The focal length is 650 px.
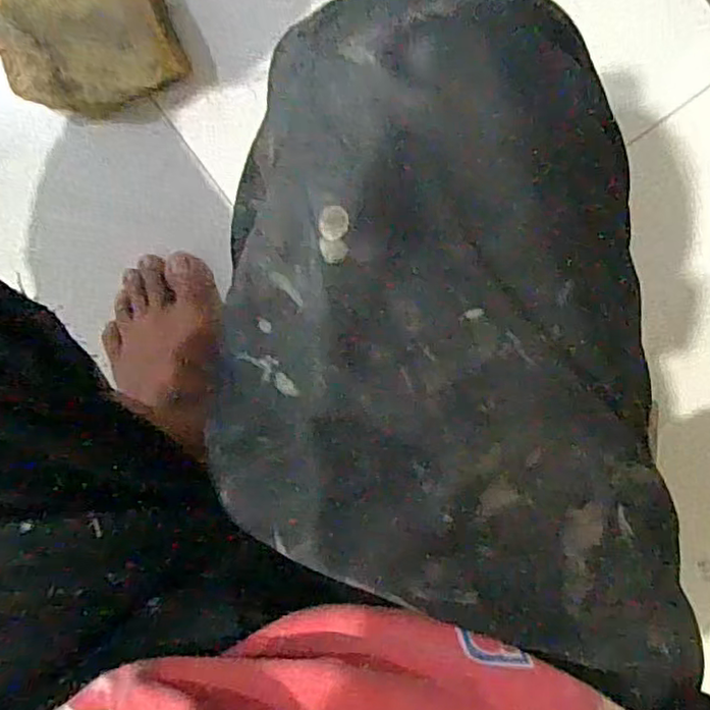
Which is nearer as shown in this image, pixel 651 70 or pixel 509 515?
pixel 509 515

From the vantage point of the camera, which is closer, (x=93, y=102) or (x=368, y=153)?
(x=368, y=153)

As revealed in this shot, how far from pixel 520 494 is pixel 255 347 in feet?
0.414

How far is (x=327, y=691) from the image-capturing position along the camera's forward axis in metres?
0.242

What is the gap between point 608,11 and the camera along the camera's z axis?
56.2 centimetres

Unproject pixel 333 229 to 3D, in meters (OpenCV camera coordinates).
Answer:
(-0.007, -0.042, 0.219)

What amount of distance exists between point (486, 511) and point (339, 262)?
4.14 inches

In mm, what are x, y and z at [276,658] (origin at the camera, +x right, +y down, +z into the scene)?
(-29, 114, 247)

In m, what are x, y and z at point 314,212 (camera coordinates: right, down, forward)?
(-0.013, -0.048, 0.221)

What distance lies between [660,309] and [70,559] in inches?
20.99

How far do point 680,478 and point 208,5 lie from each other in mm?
644

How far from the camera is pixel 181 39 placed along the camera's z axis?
59.4 centimetres

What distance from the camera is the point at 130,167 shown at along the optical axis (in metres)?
0.616

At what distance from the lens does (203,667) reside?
0.788 ft

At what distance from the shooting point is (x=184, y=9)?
0.597 m

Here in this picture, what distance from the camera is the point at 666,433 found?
2.071 ft

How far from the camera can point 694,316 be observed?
1.992 feet

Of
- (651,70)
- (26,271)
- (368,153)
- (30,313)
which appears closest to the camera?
(368,153)

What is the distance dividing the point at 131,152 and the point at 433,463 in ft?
1.639

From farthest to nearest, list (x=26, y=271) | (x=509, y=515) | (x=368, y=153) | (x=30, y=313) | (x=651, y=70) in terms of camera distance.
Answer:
(x=26, y=271) > (x=651, y=70) > (x=30, y=313) > (x=509, y=515) > (x=368, y=153)

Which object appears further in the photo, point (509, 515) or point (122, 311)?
point (122, 311)

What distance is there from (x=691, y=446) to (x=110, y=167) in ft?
2.039

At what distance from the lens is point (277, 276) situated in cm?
25.0
